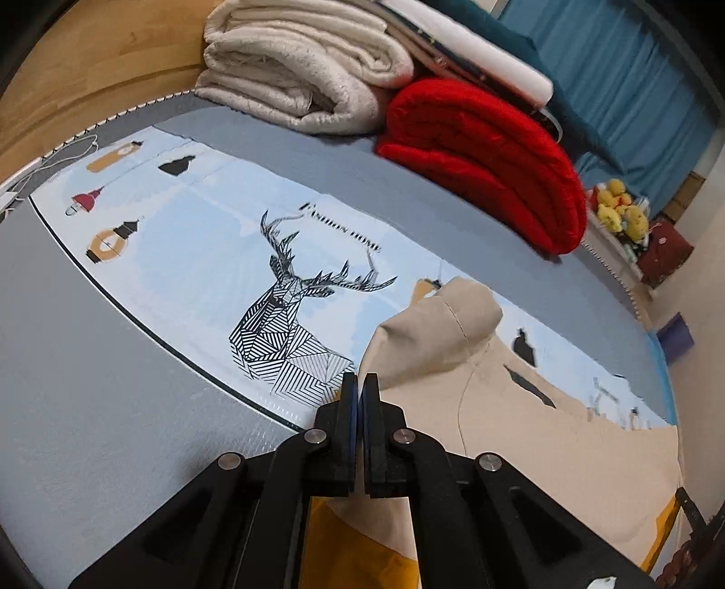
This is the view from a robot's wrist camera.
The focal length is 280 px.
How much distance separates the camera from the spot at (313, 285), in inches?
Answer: 11.1
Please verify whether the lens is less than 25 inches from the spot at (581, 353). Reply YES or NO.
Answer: YES
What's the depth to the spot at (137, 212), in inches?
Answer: 9.7
